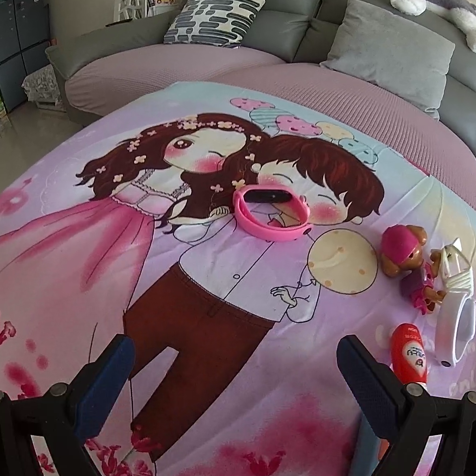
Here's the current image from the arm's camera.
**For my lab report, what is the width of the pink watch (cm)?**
The pink watch is roughly 6.1 cm across.

